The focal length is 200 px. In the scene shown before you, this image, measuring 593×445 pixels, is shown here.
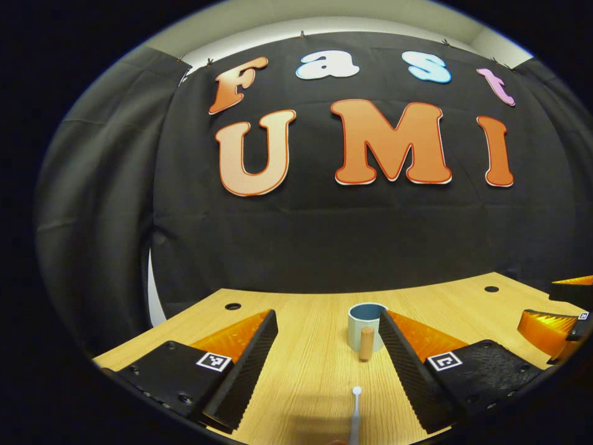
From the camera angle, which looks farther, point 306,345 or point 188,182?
point 188,182

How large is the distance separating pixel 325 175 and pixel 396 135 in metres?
0.26

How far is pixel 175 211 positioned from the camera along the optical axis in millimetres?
691

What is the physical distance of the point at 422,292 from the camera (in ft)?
1.62

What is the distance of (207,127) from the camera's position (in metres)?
0.64

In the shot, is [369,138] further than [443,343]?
Yes

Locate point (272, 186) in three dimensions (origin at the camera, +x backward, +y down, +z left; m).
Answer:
(-0.593, -0.123, 0.075)

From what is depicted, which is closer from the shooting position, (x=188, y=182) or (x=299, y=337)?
(x=299, y=337)

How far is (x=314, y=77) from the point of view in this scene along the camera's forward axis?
536mm

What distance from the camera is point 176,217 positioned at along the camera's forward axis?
69.1 centimetres

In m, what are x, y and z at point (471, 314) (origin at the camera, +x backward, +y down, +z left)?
(-0.296, 0.268, -0.429)

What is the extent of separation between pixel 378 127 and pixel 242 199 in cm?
49.5

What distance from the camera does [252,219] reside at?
625 mm

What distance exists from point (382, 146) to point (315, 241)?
14.87 inches

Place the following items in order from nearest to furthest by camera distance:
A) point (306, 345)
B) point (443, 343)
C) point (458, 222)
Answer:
point (443, 343) → point (306, 345) → point (458, 222)

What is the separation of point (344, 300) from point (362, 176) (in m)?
0.42

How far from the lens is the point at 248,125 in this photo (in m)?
0.60

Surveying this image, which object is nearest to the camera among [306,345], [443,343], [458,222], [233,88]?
[443,343]

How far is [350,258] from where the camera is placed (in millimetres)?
569

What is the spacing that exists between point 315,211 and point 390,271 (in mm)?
313

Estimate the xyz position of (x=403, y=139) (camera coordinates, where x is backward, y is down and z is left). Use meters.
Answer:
(-0.476, -0.286, -0.307)

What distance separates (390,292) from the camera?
1.775 feet

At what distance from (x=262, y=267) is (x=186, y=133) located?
699 mm
